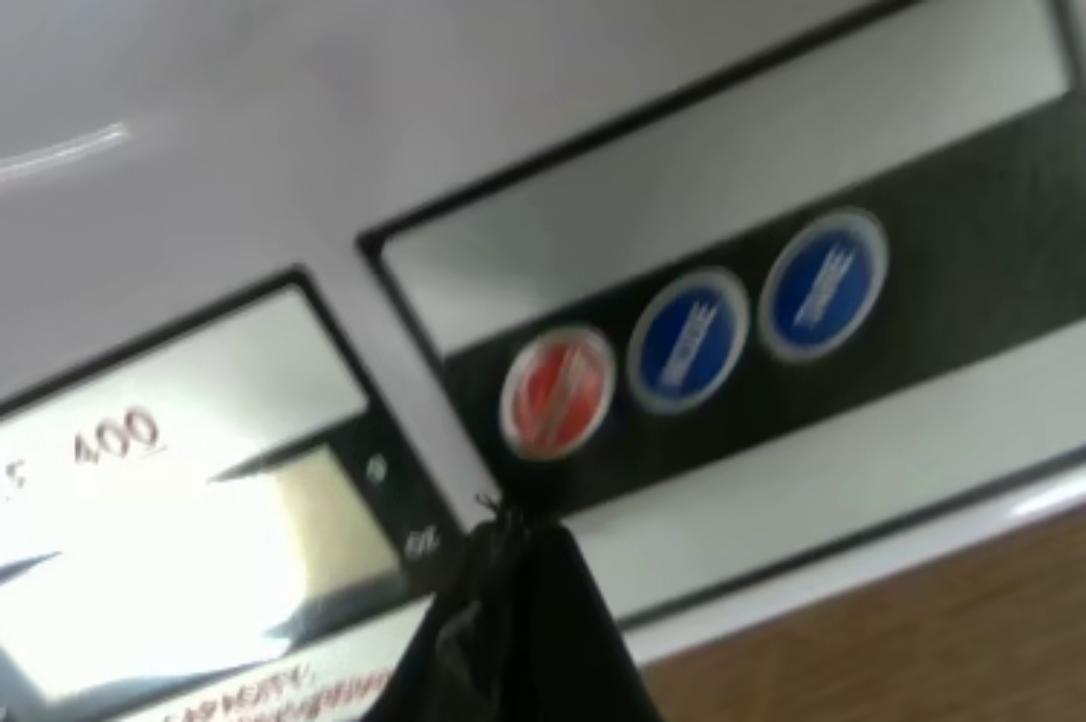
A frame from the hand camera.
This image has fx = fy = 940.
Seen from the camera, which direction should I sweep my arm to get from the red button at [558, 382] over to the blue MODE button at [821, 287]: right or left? right
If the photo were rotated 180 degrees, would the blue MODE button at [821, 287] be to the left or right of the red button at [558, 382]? left
